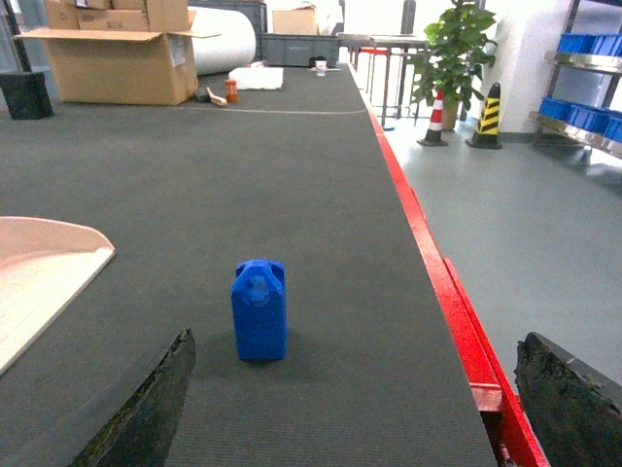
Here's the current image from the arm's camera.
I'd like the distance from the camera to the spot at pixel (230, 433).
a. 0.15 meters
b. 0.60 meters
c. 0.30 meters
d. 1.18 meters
c

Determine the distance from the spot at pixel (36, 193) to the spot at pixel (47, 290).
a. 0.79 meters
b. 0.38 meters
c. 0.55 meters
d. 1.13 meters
b

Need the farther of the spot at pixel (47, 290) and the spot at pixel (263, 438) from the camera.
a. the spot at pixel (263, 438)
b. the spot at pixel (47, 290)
b

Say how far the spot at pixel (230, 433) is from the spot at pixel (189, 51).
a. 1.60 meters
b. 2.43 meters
a

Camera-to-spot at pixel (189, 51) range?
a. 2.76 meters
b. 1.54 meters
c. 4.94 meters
b

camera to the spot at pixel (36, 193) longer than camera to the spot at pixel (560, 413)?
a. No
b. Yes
b

